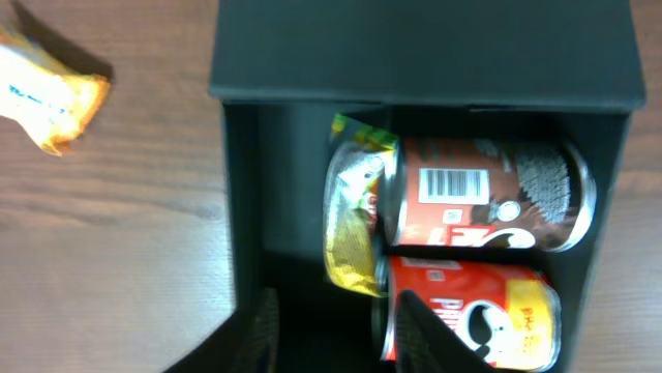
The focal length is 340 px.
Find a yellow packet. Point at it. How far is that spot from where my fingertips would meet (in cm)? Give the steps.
Where the fingertips would meet: pixel (330, 306), depth ≈ 9.5 cm
Yellow packet: pixel (52, 97), depth ≈ 21.0 cm
Ahead = object depth − fingertip depth = 21.0 − 9.5 = 11.5 cm
Right of the fingertips ≈ -17.7 cm
Down from the fingertips ≈ -9.0 cm
Straight-line distance = √(ahead² + right² + down²) = √(11.5² + (-17.7)² + (-9.0)²) = 22.9 cm
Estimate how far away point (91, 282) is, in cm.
27.2
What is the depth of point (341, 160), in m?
0.210
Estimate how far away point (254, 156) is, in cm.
22.9
